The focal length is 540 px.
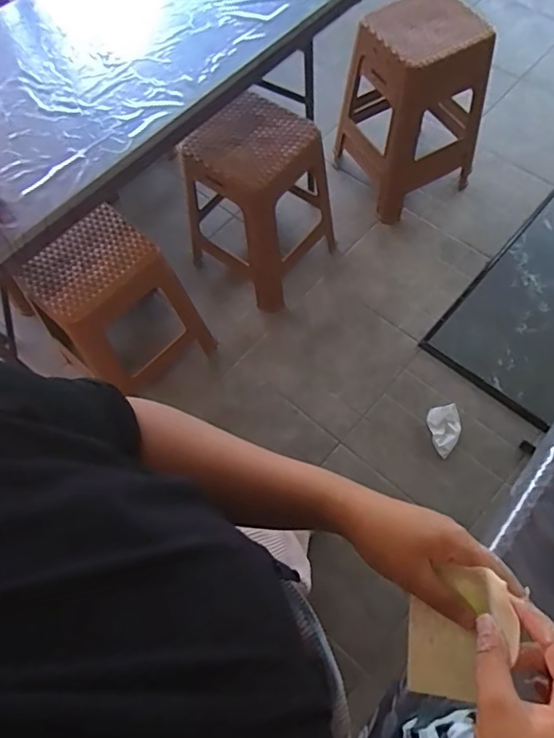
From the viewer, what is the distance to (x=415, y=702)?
0.634 m

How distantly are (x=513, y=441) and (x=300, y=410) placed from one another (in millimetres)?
586

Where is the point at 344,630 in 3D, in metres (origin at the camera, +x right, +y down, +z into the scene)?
(0.168, 0.648, 1.331)

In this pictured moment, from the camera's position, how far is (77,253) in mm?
1276

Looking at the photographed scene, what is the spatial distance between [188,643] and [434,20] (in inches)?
68.25

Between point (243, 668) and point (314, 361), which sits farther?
point (314, 361)

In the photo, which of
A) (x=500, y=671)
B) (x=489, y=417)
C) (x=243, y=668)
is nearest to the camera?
(x=243, y=668)

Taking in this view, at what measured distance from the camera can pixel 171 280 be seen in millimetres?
1325

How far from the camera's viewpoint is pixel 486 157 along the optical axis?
1.927 metres

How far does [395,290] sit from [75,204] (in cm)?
105.2

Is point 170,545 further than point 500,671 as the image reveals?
No

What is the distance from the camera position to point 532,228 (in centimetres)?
178.0

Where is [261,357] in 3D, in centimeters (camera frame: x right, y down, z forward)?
(-4.8, -3.4, 166.0)

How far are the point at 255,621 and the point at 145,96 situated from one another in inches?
42.97

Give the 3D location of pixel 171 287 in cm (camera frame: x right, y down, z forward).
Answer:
(-26.3, -20.5, 134.5)

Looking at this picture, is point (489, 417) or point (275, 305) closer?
point (489, 417)

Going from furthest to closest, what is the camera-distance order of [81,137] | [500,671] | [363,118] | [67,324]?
[363,118]
[67,324]
[81,137]
[500,671]

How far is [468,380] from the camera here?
1.583 m

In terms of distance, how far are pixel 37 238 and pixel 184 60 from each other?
518 mm

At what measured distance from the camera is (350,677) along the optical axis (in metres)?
1.269

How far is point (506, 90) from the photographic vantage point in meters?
2.129

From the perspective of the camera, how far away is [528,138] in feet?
6.443

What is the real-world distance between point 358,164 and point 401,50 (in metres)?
0.506
